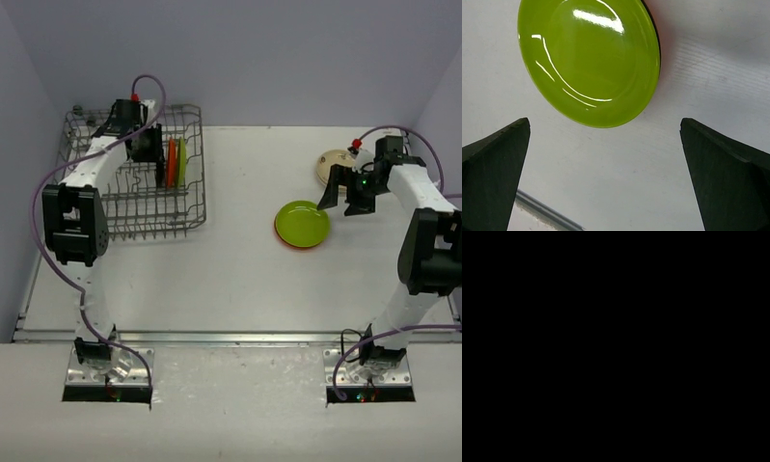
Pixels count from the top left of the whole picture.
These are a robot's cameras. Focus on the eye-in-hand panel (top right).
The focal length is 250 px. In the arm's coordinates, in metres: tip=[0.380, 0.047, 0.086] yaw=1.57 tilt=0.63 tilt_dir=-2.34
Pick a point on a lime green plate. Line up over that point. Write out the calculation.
Lime green plate: pixel (587, 41)
Spot straight below the gripper: (646, 80)
Gap right in the image ≈ -0.064 m
Gap up in the image ≈ 0.022 m
Image right, in the arm's axes = (cos(yaw), sin(yaw)) = (cos(1.57), sin(1.57)) = (0.001, 1.000)
Image up, in the arm's axes = (-sin(yaw), cos(yaw)) = (-1.000, 0.001)
Move = gap right × image right + gap up × image up = -0.064 × (0.001, 1.000) + 0.022 × (-1.000, 0.001) = (-0.022, -0.064) m
Target = tip + move = (0.380, 0.047) + (-0.022, -0.064) = (0.358, -0.017) m
Distance to move = √((-0.022)² + (-0.064)²) = 0.068 m
Lined up already (within 0.02 m)? 0.068 ≥ 0.02, so no
